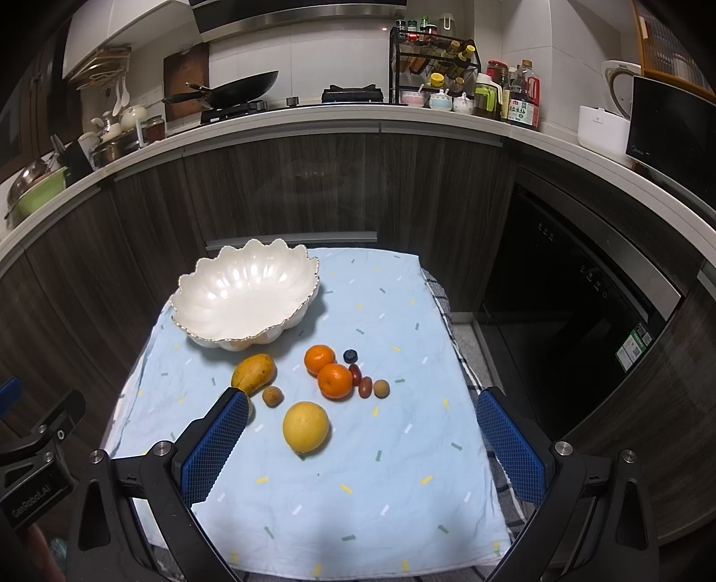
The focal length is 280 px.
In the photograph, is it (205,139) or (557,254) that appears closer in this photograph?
(557,254)

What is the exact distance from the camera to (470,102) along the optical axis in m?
0.732

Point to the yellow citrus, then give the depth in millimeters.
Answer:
(305, 427), 281 millimeters

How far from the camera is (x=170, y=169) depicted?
0.627 m

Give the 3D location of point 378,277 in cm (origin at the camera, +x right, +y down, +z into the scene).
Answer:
(3.4, -6.3, 56.0)

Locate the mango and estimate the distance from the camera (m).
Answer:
(253, 372), 0.356 m

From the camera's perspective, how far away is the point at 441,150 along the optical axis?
0.645 meters

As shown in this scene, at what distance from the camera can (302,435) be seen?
0.910ft

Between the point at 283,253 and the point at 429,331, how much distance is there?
330mm

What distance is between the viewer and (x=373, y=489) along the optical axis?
0.265 m

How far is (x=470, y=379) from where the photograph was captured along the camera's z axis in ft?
1.249

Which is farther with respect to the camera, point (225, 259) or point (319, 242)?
point (319, 242)

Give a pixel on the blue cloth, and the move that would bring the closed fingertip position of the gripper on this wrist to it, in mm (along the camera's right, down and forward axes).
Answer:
(358, 492), offset (-5, 170, 133)

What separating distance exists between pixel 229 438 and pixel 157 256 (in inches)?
42.59

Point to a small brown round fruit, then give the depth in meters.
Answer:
[271,395], 0.340 meters

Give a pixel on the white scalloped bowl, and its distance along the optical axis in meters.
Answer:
(244, 297), 0.514 meters

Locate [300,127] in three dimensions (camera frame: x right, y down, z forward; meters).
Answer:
(-0.160, -0.477, 0.601)

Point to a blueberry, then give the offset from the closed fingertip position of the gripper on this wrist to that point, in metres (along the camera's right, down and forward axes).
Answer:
[350,355], offset (-0.018, 0.033, 0.277)

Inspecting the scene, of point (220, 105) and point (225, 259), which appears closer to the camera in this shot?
point (225, 259)

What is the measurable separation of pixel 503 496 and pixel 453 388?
0.559ft

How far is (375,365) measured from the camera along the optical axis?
1.319ft

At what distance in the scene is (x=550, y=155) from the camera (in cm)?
46.7

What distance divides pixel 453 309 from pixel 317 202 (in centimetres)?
64.7
